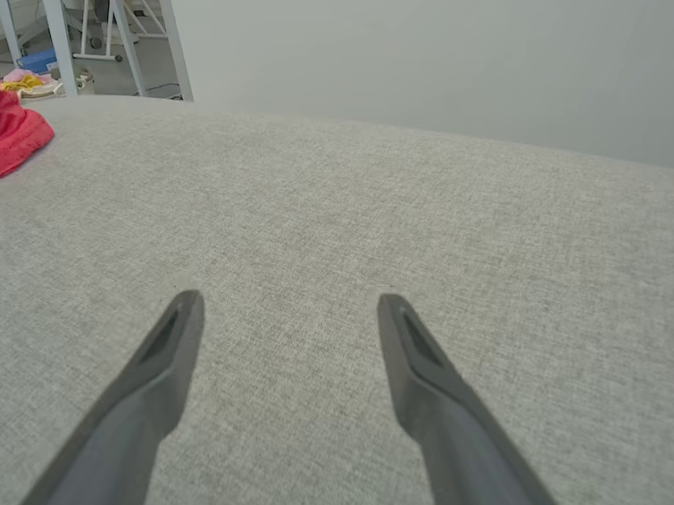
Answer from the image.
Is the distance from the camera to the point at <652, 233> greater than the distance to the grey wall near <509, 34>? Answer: No.
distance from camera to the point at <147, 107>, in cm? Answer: Around 39.9 cm.
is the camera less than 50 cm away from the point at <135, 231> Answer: Yes.
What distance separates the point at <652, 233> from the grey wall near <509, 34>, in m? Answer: Just about 0.339 m.
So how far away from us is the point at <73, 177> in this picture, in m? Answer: Close to 0.269 m.
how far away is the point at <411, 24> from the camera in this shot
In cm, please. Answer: The camera is 50.4 cm from the point at <411, 24>.
